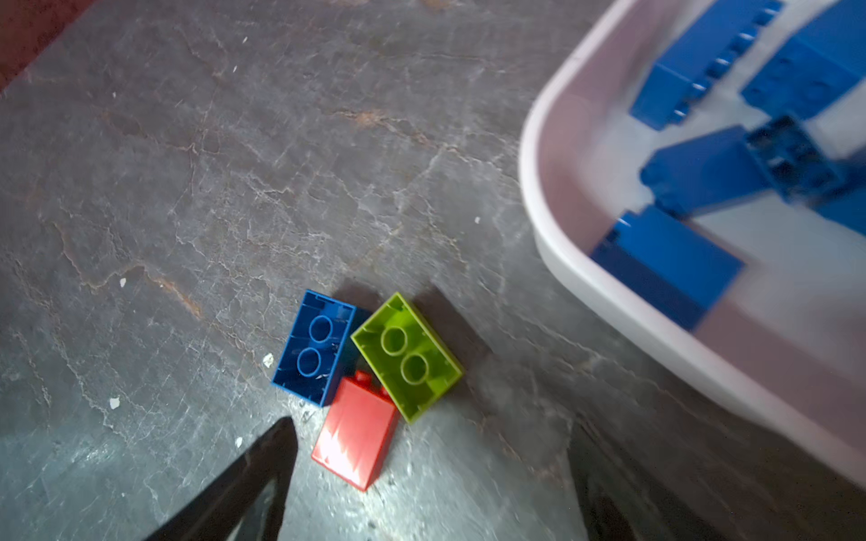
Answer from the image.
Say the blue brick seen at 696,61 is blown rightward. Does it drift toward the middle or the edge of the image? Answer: The edge
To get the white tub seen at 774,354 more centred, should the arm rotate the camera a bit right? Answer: Yes
